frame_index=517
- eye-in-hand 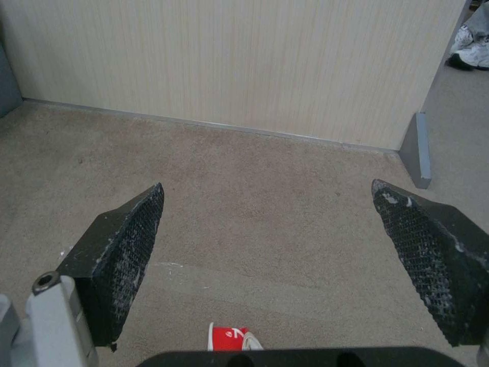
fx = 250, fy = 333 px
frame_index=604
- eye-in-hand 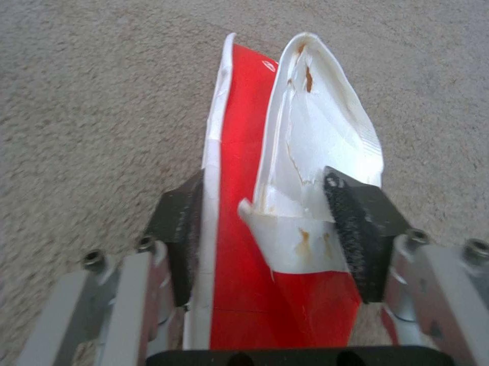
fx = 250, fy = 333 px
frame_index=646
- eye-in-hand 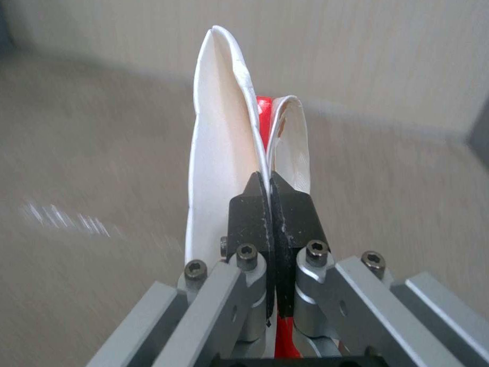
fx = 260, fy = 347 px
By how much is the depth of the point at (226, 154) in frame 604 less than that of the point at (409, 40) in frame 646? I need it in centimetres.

39.5 centimeters

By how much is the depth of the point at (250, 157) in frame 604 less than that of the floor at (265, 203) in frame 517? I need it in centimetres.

43.2 centimeters

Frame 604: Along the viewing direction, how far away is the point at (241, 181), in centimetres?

14.2 centimeters

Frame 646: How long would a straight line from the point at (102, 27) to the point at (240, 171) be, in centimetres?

65.6 centimeters

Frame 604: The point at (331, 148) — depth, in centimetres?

14.5 centimeters

